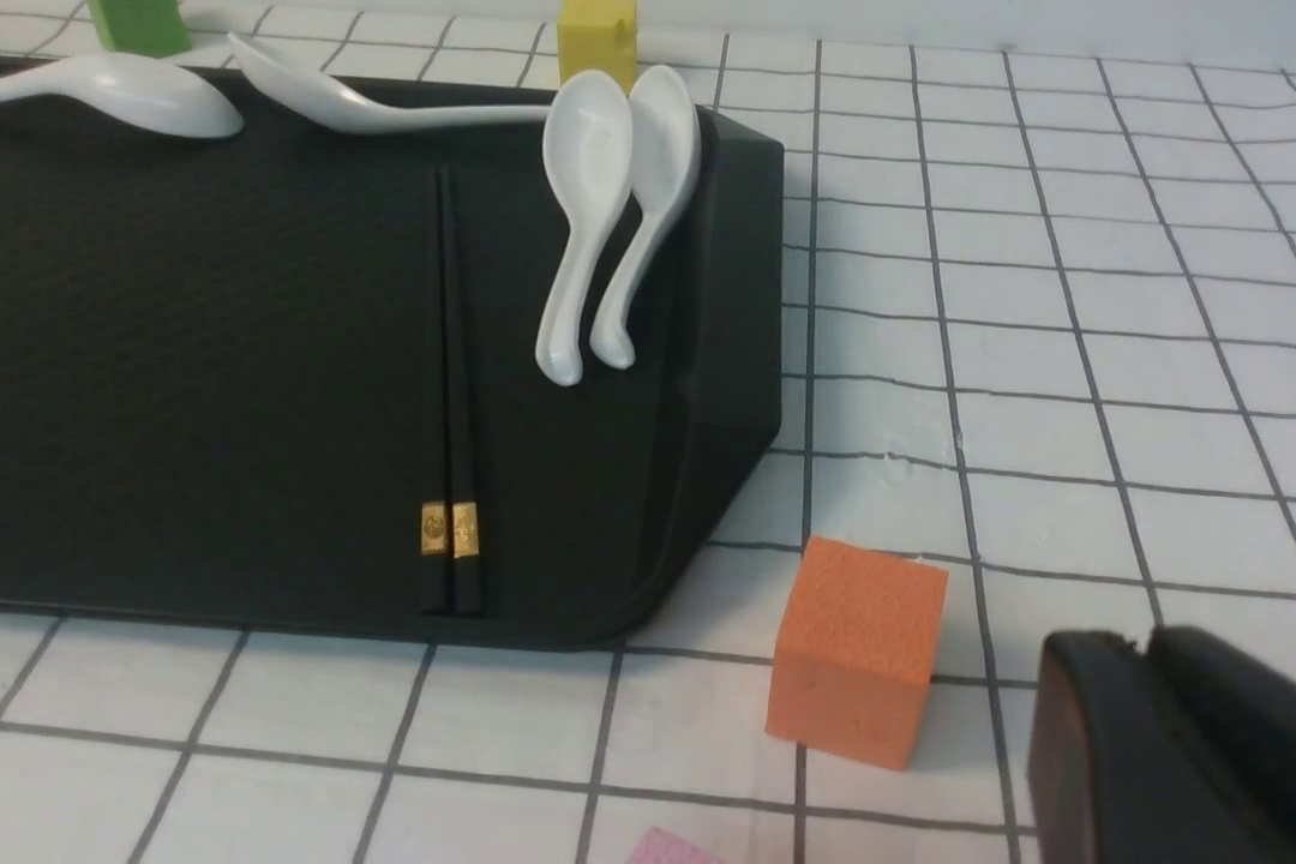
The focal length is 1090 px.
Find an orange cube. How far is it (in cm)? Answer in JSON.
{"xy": [859, 648], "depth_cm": 23.7}
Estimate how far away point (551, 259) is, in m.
0.405
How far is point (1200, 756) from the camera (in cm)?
9.1
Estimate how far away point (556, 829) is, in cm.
24.4
